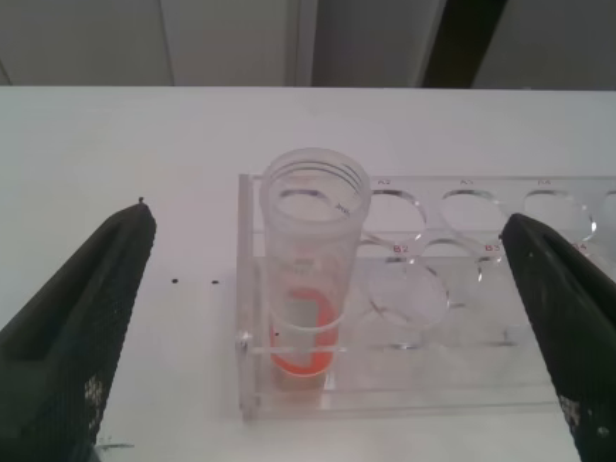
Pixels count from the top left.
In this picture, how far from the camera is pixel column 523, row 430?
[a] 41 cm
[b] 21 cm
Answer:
b
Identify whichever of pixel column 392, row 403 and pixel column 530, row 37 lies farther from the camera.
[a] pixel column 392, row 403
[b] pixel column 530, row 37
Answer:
b
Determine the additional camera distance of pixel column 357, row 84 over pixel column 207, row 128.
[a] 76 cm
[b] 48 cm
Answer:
a
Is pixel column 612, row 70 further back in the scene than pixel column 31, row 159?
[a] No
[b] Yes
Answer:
b
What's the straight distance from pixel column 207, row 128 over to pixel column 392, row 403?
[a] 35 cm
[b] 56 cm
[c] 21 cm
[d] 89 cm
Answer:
c
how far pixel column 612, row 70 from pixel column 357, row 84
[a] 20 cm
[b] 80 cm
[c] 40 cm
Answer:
b
